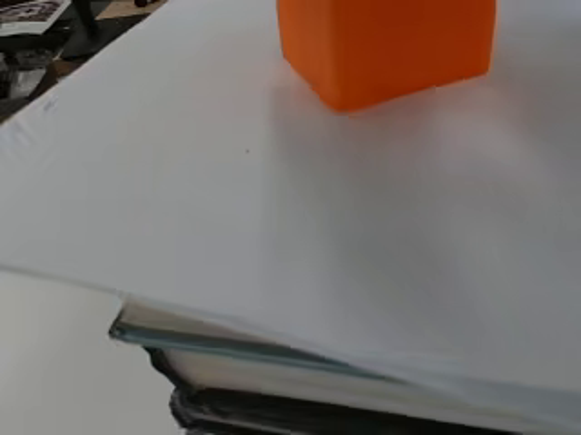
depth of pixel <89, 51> about 90.0 cm
